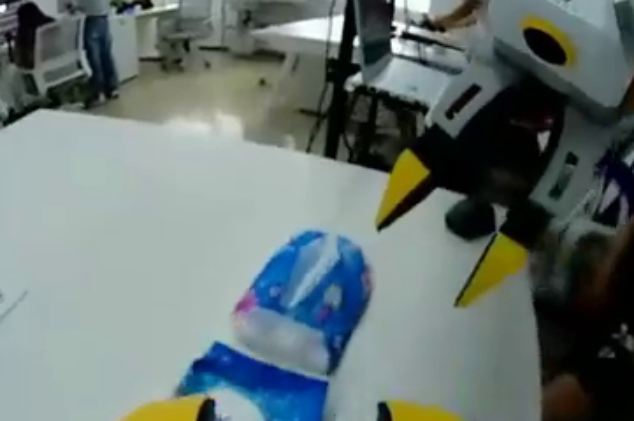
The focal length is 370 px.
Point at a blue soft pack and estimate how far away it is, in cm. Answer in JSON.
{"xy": [299, 313], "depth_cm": 31.1}
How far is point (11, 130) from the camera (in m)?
0.725
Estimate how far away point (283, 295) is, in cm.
32.3
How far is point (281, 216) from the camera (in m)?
0.497
